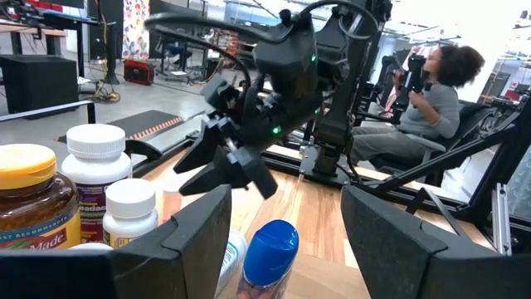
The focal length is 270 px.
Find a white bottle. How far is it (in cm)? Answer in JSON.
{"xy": [131, 216], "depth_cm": 24.3}
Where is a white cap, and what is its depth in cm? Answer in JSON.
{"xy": [94, 139], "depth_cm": 25.5}
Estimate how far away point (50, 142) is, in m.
2.255
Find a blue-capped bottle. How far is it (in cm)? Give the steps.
Location: (274, 247)
Endpoints: (246, 255), (290, 268)
Apparent span = √((290 − 246)² + (268 − 255)²) = 46 px
Real span ≈ 3.9 cm
Distance from the camera = focal length × real span ÷ apparent span = 270 × 3.9 ÷ 46 = 22.9 cm
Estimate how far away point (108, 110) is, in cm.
319.4
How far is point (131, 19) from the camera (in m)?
4.607
